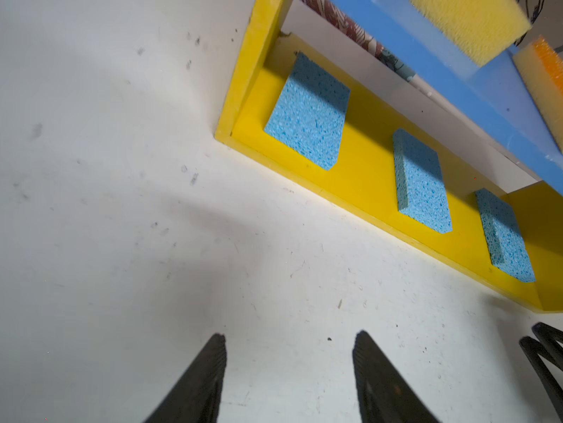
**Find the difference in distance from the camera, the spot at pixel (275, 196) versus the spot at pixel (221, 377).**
Approximately 5.0 inches

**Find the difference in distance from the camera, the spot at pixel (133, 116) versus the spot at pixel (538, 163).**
Approximately 1.5 inches

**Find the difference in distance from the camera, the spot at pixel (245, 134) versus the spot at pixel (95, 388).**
Approximately 3.3 inches

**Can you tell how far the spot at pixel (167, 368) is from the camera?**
Approximately 5.7 inches

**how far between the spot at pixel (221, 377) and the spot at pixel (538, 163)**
Approximately 8.6 inches

